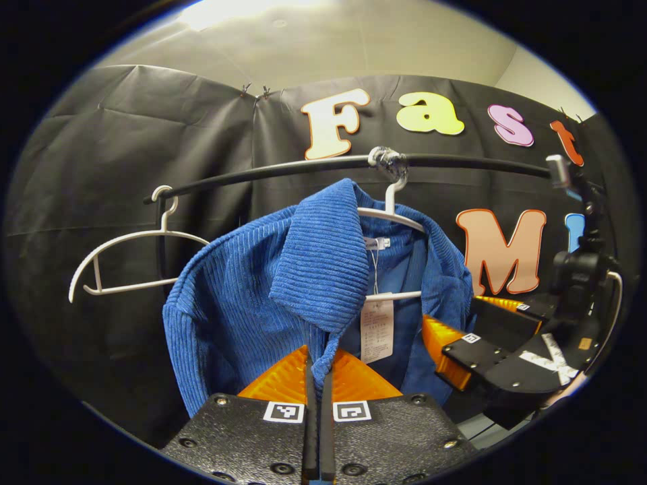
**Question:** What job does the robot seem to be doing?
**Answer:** Handling a garment on a hanger

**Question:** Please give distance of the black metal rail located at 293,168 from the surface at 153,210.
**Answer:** 40.2 cm.

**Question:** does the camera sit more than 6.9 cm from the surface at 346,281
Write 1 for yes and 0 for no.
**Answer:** 1

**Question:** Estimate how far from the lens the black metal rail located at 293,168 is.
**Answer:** 22.4 cm.

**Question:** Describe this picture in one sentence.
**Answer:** Robot grippers with orange fingers are at a blue ribbed garment on a white hanger, which hangs from a black rail beside an empty hanger, with colourful letters on a black backdrop behind.

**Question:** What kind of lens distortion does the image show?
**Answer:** Fisheye, with dark rounded edges

